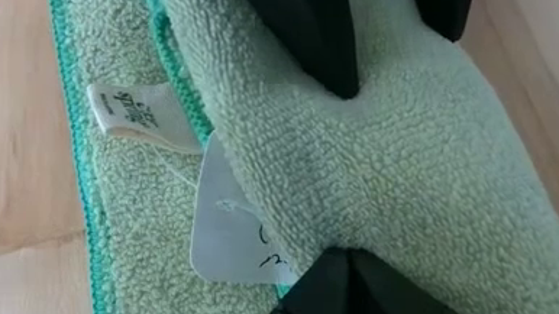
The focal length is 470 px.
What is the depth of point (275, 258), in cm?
10.6
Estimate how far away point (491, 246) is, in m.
0.10
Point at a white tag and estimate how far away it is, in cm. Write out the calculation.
Position in the image: (138, 110)
Opposite edges: (96, 119), (186, 119)
Apparent span = 186 - 96 = 90 px
Actual span ≈ 2.0 cm
Distance from the camera = focal length * actual span / apparent span = 470 * 2.0 / 90 = 10.4 cm
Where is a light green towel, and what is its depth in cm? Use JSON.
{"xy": [390, 172], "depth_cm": 9.8}
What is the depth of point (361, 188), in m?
0.10
